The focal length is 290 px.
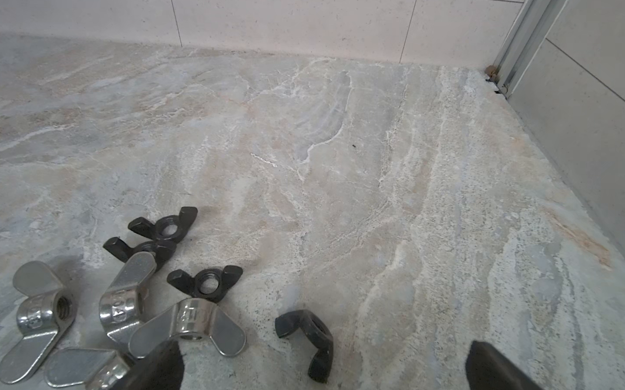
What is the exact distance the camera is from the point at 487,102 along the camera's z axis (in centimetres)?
34.3

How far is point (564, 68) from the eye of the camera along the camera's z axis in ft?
1.102

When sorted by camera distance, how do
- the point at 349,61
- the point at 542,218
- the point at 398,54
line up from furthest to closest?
the point at 398,54 → the point at 349,61 → the point at 542,218

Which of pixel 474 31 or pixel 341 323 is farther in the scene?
pixel 474 31

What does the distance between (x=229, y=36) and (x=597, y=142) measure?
0.451 m

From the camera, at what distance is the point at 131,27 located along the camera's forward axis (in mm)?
393

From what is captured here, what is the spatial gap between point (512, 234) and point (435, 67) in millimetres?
257

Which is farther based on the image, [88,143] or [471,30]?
[471,30]

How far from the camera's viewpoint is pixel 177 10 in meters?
0.381

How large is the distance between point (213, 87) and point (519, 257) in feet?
1.052

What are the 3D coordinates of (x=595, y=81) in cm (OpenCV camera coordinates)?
(30.2, -11.3, 30.1)

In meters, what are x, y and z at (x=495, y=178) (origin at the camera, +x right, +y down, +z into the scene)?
(0.165, -0.014, 0.259)

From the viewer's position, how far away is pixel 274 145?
267 millimetres

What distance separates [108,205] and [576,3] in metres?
0.507

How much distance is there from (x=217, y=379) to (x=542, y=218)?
25.8cm

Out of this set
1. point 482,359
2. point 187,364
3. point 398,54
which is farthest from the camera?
point 398,54

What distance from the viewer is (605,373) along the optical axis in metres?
0.162

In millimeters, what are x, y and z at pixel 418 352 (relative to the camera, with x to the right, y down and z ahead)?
(60, 83, 164)

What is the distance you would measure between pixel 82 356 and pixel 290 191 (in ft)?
0.485

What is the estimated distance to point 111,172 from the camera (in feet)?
0.776

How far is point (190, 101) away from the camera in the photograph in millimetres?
303

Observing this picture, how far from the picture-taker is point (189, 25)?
15.43 inches

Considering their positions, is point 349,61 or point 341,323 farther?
point 349,61
